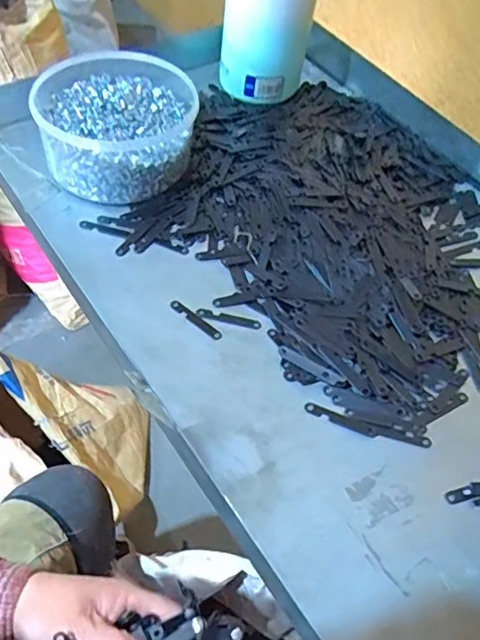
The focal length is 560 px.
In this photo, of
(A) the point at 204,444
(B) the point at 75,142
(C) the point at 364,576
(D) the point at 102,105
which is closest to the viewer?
(C) the point at 364,576

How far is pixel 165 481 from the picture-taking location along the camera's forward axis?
122.8 cm

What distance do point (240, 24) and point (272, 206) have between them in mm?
217

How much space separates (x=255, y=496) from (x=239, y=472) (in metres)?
0.020

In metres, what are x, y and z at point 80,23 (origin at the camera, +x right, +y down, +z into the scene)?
(-0.585, -1.066, 2.117)

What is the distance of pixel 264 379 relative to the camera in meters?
0.422

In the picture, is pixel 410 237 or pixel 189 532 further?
pixel 189 532

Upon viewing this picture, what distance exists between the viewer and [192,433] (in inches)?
15.40

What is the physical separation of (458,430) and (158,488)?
0.922m

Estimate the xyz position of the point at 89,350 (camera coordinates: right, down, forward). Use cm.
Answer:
(-40.0, 8.2, 146.4)

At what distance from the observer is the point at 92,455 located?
3.554 feet

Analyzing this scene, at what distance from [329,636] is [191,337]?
23.2cm

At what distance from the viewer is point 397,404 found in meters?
0.418

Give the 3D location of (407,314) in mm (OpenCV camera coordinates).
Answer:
(131, -3, 462)

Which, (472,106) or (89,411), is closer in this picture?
(89,411)

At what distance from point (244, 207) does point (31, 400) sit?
27.43 inches

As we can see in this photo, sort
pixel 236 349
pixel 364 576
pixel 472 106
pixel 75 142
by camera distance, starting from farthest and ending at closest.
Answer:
pixel 472 106 > pixel 75 142 > pixel 236 349 > pixel 364 576

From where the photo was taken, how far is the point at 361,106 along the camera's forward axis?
66.8 centimetres

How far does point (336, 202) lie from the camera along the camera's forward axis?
531 mm

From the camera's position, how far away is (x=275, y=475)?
37.6 cm

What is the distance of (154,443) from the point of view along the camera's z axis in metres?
1.273

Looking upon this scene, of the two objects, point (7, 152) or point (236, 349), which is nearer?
point (236, 349)

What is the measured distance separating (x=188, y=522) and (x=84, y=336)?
0.590 meters
